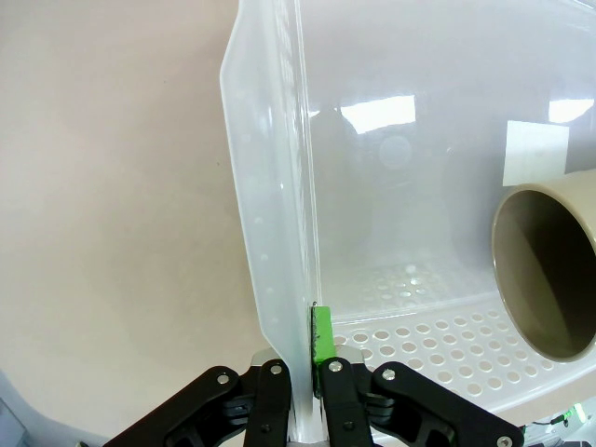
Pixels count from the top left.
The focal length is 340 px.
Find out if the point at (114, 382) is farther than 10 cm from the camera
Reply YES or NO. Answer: YES
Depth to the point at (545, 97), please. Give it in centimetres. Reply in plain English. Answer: The camera is separated from the point at (545, 97) by 18.8 cm.
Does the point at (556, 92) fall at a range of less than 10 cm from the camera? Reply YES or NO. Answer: NO
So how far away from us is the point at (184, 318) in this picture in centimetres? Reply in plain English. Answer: The point at (184, 318) is at a depth of 25.3 cm.
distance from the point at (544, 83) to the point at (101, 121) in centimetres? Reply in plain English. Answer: A straight line from the point at (544, 83) to the point at (101, 121) would be 31.6 cm long.
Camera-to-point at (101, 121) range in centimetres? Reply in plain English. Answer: The distance from the camera to the point at (101, 121) is 19.2 cm.
